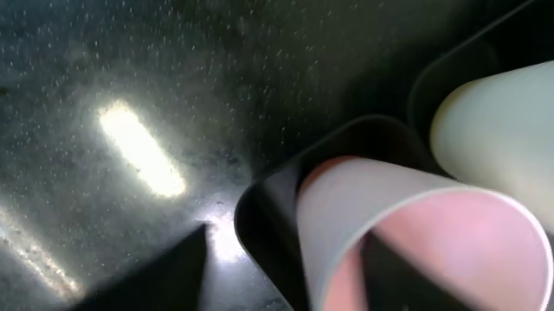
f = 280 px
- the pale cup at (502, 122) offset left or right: 8.5 centimeters right
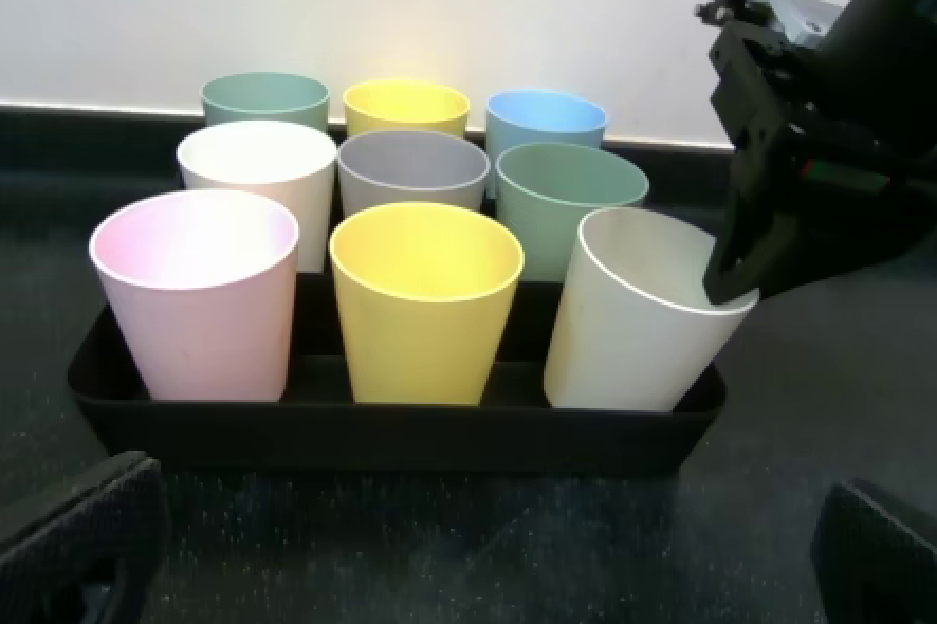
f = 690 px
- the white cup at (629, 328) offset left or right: 5.4 centimeters right
